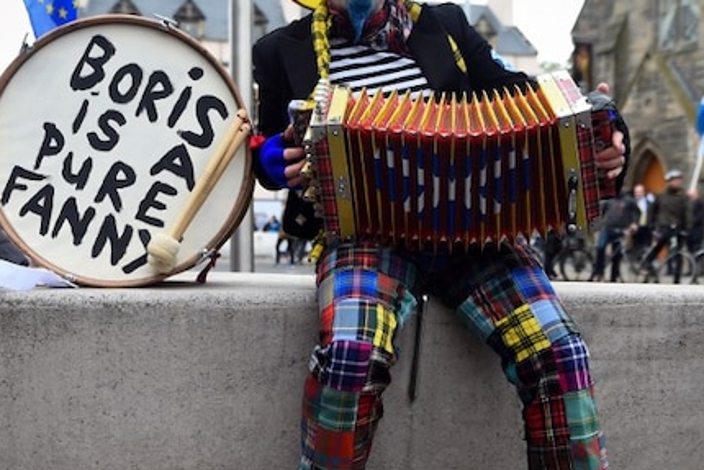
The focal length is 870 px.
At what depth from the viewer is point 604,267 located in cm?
1843

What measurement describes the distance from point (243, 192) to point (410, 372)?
0.76 m

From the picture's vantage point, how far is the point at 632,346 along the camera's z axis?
2.52 meters

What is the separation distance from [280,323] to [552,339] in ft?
2.35

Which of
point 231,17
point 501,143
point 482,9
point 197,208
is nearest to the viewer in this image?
point 501,143

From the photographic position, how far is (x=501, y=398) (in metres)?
2.51

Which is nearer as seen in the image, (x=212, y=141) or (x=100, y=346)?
(x=100, y=346)

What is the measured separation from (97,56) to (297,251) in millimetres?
20258

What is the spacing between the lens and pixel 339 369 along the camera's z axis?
216 centimetres

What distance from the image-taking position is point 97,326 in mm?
2255

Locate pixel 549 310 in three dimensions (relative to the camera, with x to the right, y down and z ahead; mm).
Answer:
(507, 194, 2250)

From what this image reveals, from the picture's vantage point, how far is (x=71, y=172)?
103 inches

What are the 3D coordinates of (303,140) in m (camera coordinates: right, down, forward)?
(-0.13, -0.25, 2.29)

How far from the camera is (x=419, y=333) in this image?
2407 millimetres

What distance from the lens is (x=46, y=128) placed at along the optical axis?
2633 mm

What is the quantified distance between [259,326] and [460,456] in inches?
27.5

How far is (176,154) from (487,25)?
51.6 metres

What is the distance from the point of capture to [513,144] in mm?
2220

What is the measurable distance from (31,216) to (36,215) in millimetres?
15

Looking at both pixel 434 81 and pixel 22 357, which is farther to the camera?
pixel 434 81

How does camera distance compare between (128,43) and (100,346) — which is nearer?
(100,346)

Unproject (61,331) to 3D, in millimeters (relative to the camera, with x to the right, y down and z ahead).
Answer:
(-750, 249, 2246)

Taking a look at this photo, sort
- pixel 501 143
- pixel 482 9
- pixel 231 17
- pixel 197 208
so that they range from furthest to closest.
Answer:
pixel 482 9, pixel 231 17, pixel 197 208, pixel 501 143
